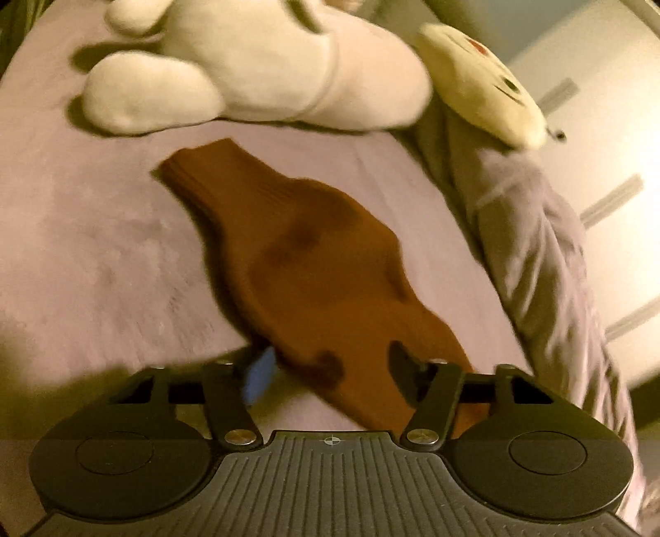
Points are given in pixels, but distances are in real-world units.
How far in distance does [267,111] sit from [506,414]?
25.9 centimetres

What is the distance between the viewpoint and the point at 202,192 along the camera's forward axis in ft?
0.54

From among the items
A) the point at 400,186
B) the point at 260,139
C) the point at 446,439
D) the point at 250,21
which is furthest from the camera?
the point at 400,186

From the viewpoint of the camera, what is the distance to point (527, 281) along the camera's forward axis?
437 millimetres

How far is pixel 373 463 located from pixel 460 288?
34.3cm

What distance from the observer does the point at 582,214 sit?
157.0 cm

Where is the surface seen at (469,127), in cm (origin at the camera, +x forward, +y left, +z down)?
(46.8, -24.7, -25.8)

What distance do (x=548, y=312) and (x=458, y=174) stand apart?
0.29m

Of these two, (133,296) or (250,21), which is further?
(250,21)

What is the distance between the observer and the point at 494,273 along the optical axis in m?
0.46

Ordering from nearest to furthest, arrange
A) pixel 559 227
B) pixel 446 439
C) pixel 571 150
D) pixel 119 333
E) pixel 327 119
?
pixel 446 439, pixel 119 333, pixel 327 119, pixel 559 227, pixel 571 150

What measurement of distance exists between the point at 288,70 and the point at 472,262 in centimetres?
36.4

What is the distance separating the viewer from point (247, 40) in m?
0.17

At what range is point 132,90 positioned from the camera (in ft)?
0.46

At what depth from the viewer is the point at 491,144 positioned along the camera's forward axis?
0.46 meters

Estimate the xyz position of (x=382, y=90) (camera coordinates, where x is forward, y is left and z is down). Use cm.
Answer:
(30.7, -5.9, -20.8)

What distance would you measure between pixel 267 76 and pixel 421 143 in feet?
1.32

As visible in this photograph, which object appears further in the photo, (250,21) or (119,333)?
(250,21)

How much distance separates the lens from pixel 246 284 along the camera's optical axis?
15.6cm

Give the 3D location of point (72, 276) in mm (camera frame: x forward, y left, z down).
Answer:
(107, 122, 2)

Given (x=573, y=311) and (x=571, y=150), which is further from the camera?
(x=571, y=150)

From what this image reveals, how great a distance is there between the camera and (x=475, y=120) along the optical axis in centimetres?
44.2

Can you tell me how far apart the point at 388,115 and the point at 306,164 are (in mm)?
181
